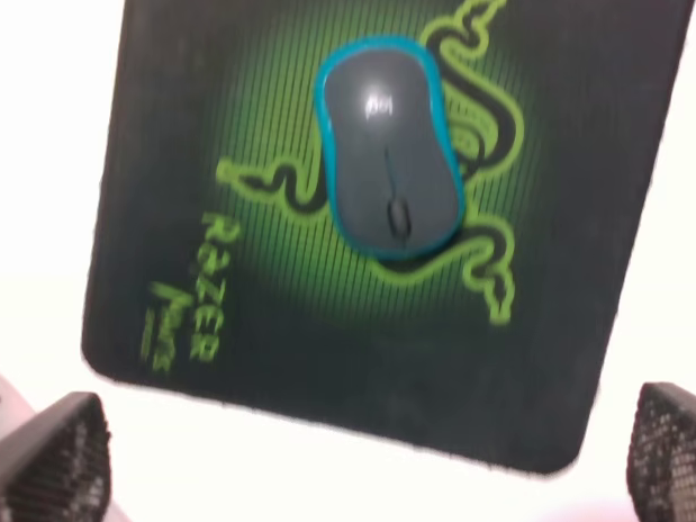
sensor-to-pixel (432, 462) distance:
33.5 centimeters
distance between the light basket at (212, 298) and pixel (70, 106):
not in this picture
